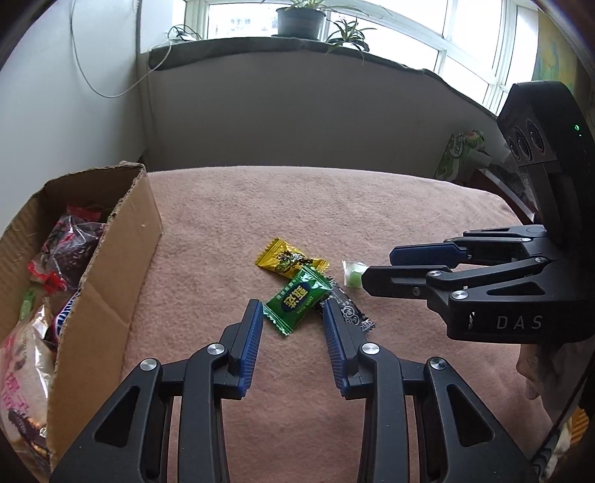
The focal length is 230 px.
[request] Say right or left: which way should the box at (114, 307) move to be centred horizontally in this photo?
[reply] right
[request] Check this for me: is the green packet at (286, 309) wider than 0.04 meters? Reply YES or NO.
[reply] NO
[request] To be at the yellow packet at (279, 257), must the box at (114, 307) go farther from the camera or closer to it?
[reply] farther
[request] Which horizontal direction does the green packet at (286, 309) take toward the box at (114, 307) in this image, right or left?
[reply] left
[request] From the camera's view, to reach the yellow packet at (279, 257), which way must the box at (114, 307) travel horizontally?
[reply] right
